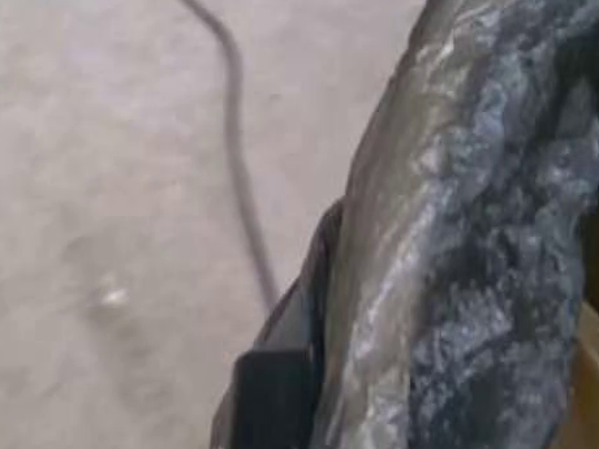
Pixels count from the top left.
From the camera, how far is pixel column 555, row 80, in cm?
12.3
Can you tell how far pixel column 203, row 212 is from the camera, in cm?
54.2
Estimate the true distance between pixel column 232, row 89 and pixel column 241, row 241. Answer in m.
0.149
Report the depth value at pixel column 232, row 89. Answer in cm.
62.9
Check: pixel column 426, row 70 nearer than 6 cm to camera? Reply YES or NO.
NO
